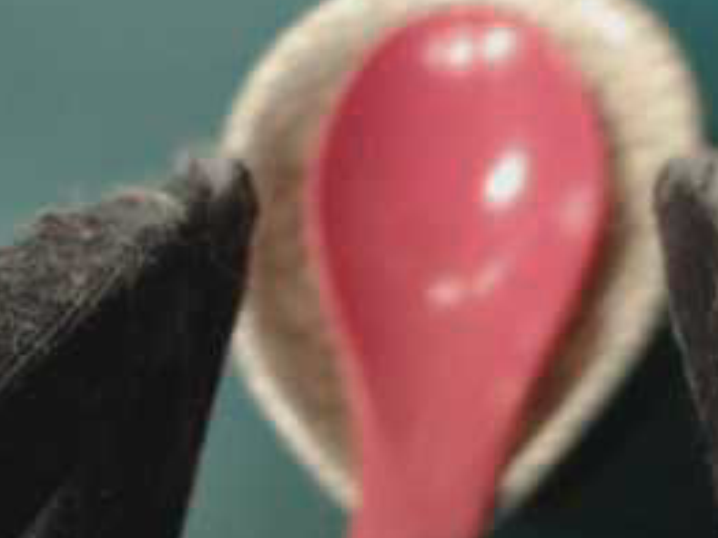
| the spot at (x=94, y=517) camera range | 5.1 inches |
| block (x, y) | Not visible |
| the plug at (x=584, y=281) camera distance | Not in this picture |
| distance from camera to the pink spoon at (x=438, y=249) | 9.2 inches |
